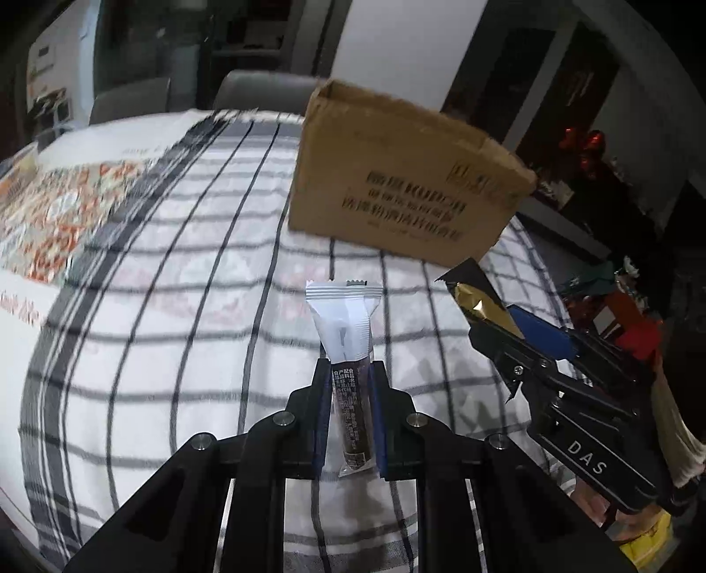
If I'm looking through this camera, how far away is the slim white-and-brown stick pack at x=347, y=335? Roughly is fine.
116 millimeters.

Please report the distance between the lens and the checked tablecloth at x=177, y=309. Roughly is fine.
207 millimeters.

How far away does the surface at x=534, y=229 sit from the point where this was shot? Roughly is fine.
2222 millimeters.

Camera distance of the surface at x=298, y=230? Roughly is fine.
292 millimeters.

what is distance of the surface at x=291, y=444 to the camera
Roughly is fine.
71 millimeters.

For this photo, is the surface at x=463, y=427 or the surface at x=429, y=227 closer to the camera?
The surface at x=463, y=427.

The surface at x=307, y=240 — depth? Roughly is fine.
294 millimeters.

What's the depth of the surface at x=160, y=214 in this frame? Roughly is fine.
267 millimeters.

